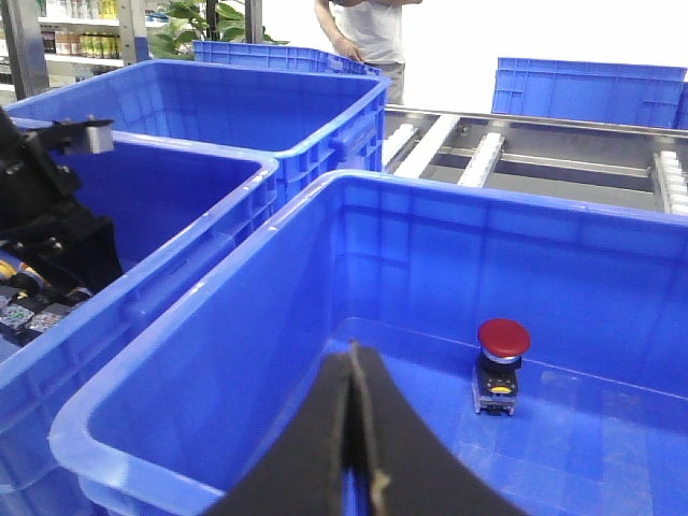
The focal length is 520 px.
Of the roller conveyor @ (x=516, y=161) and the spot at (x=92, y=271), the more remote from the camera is the roller conveyor @ (x=516, y=161).
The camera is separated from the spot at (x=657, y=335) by 39 centimeters.
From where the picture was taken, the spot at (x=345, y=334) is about 48 centimeters away.
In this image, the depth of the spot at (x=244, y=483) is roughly 7 centimeters.
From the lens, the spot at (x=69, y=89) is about 66 centimeters away.
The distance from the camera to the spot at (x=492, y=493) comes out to 7 centimeters.
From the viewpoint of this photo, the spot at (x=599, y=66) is 92 centimeters away.
